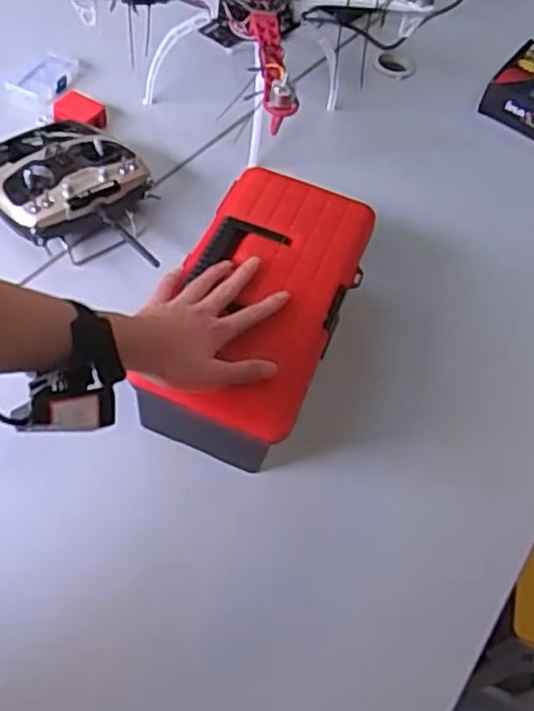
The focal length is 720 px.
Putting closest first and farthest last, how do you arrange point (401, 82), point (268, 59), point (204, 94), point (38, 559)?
point (38, 559)
point (268, 59)
point (204, 94)
point (401, 82)

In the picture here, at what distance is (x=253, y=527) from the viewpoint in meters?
0.697

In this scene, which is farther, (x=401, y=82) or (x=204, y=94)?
(x=401, y=82)

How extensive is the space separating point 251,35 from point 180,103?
180 millimetres

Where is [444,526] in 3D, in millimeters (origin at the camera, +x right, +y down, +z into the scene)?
(166, 160, 701)

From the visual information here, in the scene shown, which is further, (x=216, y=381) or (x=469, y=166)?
(x=469, y=166)

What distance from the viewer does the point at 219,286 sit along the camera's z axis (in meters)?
0.670

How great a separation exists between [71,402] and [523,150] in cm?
82.4

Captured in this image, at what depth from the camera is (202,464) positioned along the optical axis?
2.356 feet

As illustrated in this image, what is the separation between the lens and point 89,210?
0.792 m

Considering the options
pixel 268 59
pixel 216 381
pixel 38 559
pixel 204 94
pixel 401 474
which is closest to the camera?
pixel 216 381

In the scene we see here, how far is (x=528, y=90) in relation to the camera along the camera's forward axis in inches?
40.98

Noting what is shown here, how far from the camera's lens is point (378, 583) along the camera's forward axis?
677 mm

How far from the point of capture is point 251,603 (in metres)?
0.668

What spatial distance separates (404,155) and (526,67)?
9.46 inches

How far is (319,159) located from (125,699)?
71.6 centimetres

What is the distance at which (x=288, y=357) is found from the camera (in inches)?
25.74

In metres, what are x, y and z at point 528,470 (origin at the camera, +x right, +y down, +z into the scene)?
(0.263, 0.115, 0.751)

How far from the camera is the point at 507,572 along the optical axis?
0.686m

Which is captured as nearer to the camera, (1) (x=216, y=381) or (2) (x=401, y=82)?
(1) (x=216, y=381)

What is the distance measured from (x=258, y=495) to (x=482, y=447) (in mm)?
239

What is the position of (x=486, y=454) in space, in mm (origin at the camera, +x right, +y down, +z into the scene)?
(224, 100, 757)

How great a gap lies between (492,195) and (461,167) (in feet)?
0.214
